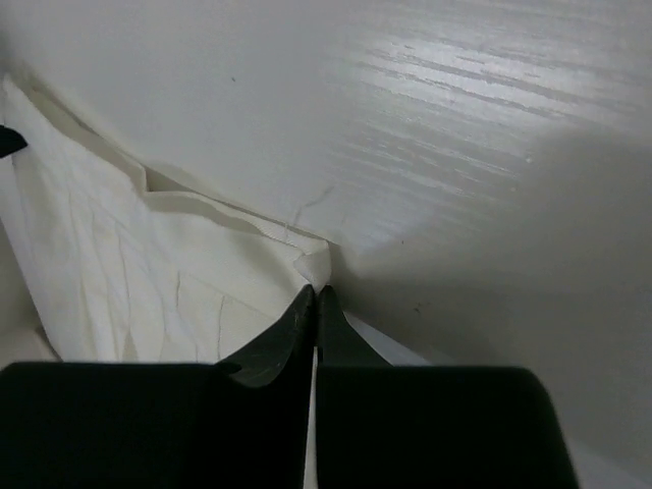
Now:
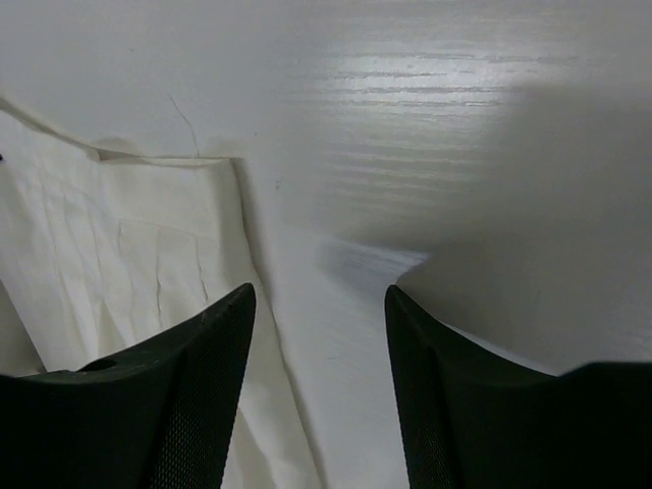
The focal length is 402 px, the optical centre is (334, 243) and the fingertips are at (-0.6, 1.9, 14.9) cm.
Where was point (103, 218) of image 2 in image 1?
[143, 254]
